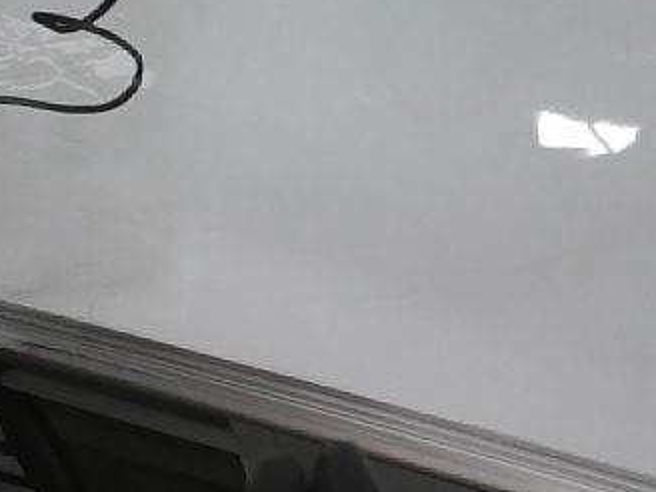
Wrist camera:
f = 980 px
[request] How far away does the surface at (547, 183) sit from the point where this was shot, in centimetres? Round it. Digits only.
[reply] 30
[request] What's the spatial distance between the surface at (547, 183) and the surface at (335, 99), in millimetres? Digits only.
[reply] 73
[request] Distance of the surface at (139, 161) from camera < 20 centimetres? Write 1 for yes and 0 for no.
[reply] 0
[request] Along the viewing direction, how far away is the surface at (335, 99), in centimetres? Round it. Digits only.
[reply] 32
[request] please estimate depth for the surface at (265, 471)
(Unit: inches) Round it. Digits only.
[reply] 4
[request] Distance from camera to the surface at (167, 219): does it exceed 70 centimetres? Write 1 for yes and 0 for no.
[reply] 0
